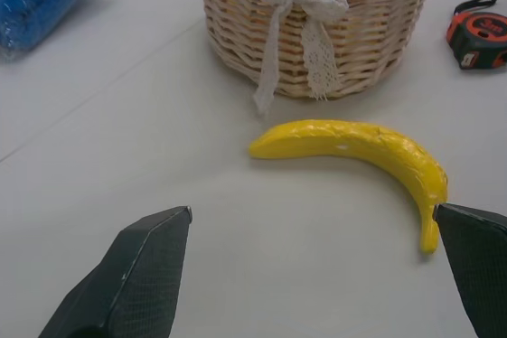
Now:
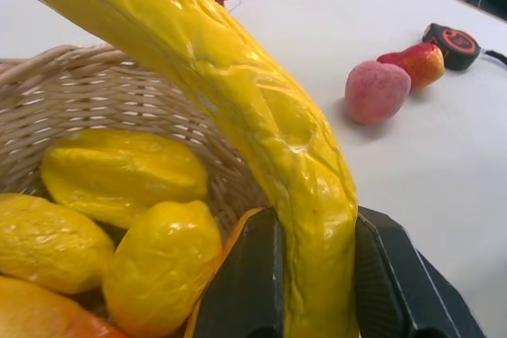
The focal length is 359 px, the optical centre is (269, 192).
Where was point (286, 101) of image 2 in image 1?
moved
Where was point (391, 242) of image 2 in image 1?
on the gripper
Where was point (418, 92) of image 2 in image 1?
out of view
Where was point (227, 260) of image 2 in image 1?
on the gripper
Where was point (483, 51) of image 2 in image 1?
out of view
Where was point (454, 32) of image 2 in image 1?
out of view
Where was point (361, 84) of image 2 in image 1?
out of view
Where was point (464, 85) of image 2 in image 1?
out of view
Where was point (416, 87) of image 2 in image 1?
out of view
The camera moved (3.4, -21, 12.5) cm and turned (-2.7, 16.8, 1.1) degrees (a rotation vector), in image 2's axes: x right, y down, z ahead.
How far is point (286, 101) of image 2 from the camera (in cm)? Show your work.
Match in image 1: it moved, so can't triangulate
Depth by eye ≈ 8.5 cm
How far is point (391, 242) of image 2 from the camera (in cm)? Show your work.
Match in image 1: it moves with the camera, so can't triangulate
Depth by eye ≈ 7.1 cm
